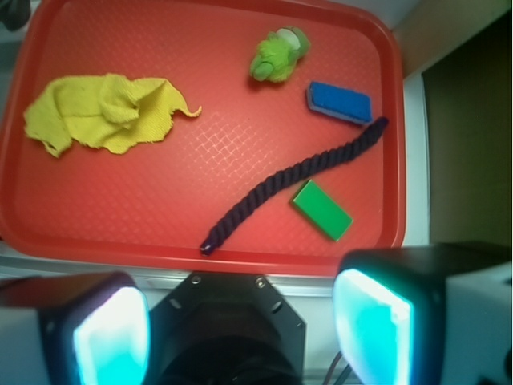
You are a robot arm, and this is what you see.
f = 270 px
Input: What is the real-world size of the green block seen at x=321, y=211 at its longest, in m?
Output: 0.063 metres
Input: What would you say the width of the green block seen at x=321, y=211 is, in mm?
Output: 31 millimetres
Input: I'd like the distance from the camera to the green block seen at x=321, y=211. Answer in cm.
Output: 26.4 centimetres
